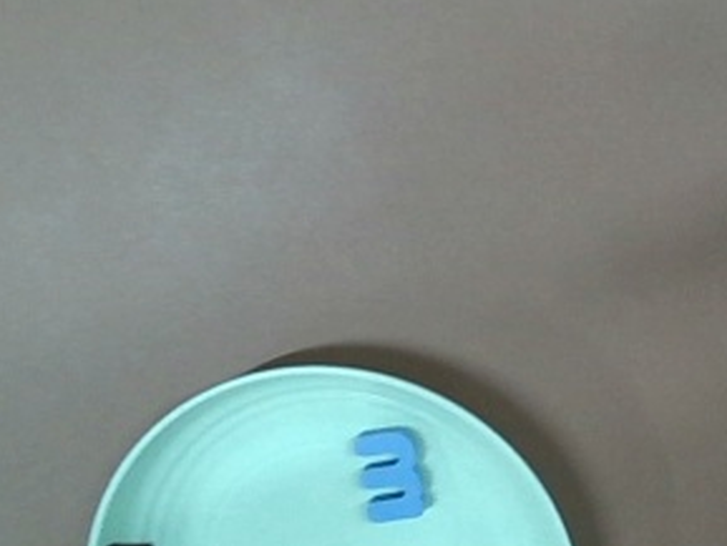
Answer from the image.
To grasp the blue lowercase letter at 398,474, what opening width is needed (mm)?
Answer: 27 mm
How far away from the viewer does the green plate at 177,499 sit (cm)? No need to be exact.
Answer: 40 cm
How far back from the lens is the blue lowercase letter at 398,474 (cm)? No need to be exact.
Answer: 39 cm
